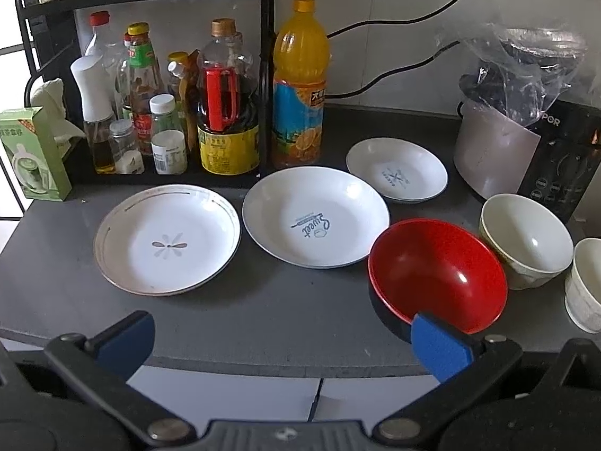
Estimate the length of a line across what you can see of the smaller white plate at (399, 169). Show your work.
Real size: about 17.4 cm
Edge pixels: (353, 146), (442, 191)
Apparent size = sqrt((442 - 353)^2 + (191 - 146)^2) = 100 px
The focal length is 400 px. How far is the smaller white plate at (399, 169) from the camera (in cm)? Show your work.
Distance from the camera = focal length * real size / apparent size = 400 * 17.4 / 100 = 69.6 cm
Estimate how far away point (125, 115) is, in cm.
63.4
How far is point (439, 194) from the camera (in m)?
0.64
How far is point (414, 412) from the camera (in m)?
0.06
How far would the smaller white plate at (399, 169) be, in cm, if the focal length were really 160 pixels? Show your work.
Distance from the camera = focal length * real size / apparent size = 160 * 17.4 / 100 = 27.8 cm
